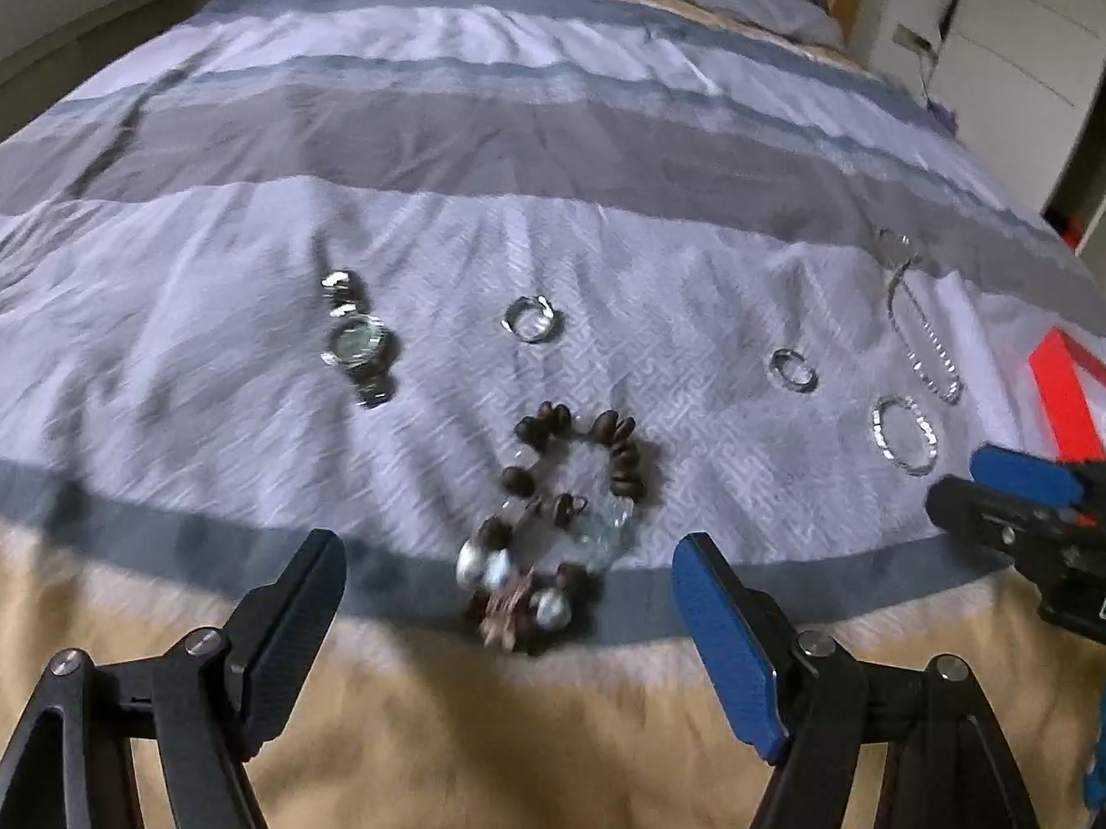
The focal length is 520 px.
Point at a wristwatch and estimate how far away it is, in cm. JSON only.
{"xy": [360, 341], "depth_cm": 18.3}
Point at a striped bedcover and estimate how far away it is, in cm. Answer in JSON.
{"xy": [89, 424], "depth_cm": 14.4}
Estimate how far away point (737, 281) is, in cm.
22.2
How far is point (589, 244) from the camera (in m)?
0.227
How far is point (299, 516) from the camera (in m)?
0.140
